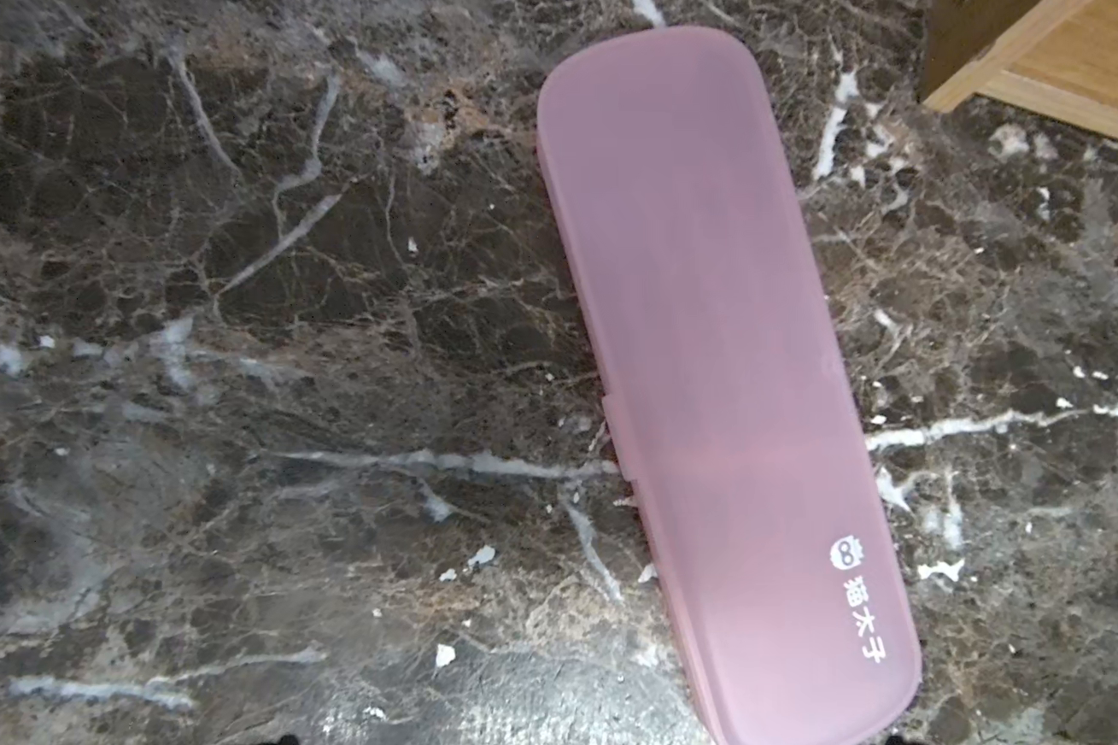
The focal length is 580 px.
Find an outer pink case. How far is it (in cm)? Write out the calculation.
Location: (734, 425)
Edges: (610, 429), (842, 365)
Size in pixels = √((842 - 610)² + (429 - 365)²) = 241 px
Physical size ≈ 7.5 cm
Distance from the camera = focal length × physical size / size in pixels = 580 × 7.5 / 241 = 18.0 cm
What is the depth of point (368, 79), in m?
0.18
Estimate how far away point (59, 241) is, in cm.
16.4
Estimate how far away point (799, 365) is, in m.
0.18
